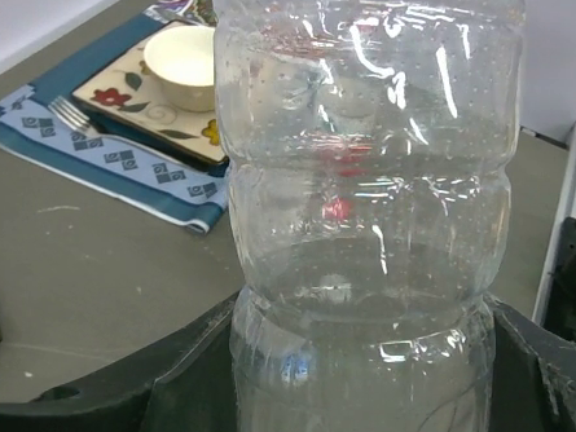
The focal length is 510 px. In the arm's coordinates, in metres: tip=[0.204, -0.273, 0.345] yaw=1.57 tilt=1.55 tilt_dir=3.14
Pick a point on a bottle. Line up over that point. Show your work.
Bottle: pixel (369, 39)
Going straight down, the gripper lands at: (363, 299)
Error right in the picture ~ -0.012 m
Error up in the picture ~ -0.002 m
Picture right, in the arm's axes = (cos(yaw), sin(yaw)) = (cos(1.57), sin(1.57)) = (0.001, 1.000)
Picture up, in the arm's axes = (-sin(yaw), cos(yaw)) = (-1.000, 0.001)
Move = error right * picture right + error up * picture up = -0.012 * (0.001, 1.000) + (-0.002) * (-1.000, 0.001) = (0.002, -0.012) m
New position = tip + move = (0.204, -0.273) + (0.002, -0.012) = (0.206, -0.285) m
Distance to move = sqrt(0.002**2 + (-0.012)**2) = 0.012 m
Lined up to begin with (within 0.02 m)? 0.012 < 0.02, so yes
